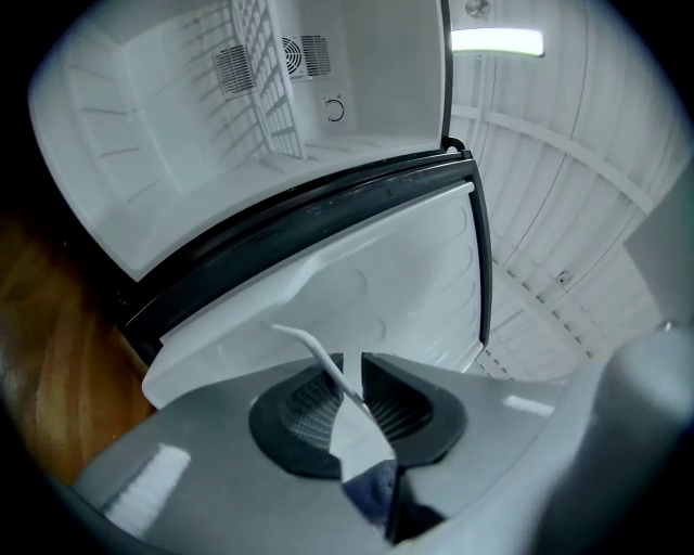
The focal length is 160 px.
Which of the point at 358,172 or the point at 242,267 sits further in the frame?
the point at 358,172

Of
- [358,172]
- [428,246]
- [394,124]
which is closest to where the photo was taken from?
[358,172]

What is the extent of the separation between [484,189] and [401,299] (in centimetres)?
202.1

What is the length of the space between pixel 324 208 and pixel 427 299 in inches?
7.10

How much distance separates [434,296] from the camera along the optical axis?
21.8 cm

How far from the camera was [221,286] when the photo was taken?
0.10 meters

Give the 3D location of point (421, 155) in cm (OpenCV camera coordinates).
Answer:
(9.5, -16.0, 18.5)

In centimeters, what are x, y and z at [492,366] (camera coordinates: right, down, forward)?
(255.1, 169.0, 217.0)

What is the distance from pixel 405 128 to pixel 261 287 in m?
0.31

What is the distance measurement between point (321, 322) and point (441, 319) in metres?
0.20

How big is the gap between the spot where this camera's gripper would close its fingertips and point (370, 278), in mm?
72

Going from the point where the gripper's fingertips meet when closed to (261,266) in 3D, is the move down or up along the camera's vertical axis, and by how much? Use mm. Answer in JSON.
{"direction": "up", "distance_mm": 59}

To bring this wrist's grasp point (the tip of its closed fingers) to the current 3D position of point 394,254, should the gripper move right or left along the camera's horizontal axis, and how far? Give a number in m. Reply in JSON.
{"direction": "right", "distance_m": 0.037}

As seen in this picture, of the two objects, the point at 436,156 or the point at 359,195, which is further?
the point at 436,156

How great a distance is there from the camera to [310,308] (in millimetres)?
143

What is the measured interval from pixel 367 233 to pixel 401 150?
137 millimetres

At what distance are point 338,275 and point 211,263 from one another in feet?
0.33

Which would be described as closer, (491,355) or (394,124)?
(394,124)

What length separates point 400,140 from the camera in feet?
0.62

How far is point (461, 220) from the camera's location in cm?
20.2

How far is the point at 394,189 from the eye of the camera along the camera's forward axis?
0.437 ft

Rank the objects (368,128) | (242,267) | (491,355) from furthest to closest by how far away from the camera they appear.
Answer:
(491,355), (368,128), (242,267)

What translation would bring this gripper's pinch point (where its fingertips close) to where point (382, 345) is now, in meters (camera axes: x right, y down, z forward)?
(0.032, 0.039, 0.088)

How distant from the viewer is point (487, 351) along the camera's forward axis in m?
2.31

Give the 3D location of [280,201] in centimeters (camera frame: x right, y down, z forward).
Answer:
(-5.7, -5.8, 12.0)

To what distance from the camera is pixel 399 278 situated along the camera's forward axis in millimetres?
179

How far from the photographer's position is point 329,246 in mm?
120
